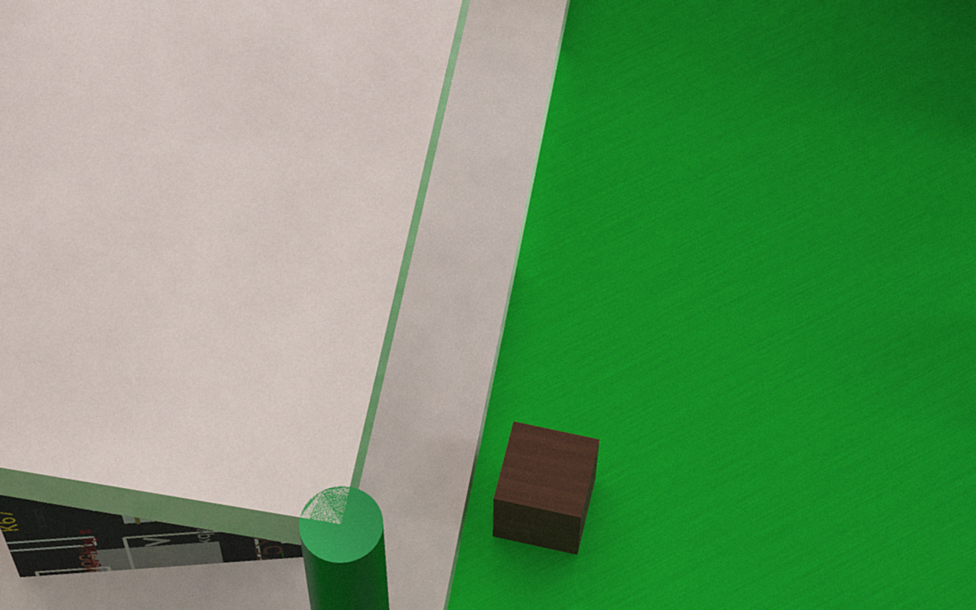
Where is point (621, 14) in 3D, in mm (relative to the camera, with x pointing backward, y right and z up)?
(-865, 49, 106)

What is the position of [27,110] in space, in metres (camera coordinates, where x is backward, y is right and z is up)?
(-0.508, -0.099, 0.042)

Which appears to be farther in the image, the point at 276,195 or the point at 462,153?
the point at 462,153

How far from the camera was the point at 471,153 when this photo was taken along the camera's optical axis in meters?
0.817

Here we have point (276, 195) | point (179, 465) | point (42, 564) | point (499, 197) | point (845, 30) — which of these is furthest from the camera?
point (845, 30)

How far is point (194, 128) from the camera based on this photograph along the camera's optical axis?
506mm

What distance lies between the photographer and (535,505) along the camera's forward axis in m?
0.733

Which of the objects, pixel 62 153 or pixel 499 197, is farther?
pixel 499 197

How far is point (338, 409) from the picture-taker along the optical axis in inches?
18.59

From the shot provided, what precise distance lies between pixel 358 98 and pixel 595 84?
346 mm

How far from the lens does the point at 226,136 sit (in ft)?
1.658

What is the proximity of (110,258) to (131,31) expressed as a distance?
59 millimetres

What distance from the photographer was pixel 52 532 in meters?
0.709

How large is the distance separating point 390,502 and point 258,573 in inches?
1.86

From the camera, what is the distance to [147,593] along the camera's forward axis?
73.3 centimetres

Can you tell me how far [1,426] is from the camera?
47.0 cm

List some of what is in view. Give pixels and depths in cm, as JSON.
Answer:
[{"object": "block", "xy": [545, 487], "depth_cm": 73.6}]

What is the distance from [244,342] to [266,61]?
7.0cm
